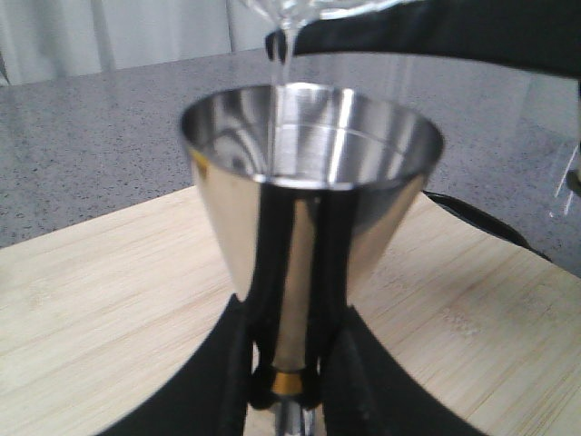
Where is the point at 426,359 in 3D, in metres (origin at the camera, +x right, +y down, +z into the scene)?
(0.062, 0.073, 0.207)

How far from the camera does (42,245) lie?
0.257 metres

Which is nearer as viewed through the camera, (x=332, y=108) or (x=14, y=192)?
(x=332, y=108)

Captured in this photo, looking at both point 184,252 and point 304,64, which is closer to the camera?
point 184,252

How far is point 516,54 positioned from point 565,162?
0.390 metres

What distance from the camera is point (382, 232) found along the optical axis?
2.98 inches

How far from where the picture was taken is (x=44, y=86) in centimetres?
50.5

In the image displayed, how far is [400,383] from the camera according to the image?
7.3 cm

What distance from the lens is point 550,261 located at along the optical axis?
285 millimetres

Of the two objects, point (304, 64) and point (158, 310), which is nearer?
point (158, 310)

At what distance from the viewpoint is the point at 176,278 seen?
0.794 feet

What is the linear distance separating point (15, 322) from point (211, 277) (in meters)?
0.093

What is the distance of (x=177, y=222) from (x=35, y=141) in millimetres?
204

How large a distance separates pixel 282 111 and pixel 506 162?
1.208ft

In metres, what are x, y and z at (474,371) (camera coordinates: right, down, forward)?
(0.083, 0.077, 0.204)

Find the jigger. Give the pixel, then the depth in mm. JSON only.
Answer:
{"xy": [309, 191], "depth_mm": 63}

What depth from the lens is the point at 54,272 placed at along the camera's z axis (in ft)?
0.788

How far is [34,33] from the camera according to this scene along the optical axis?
19.68 inches
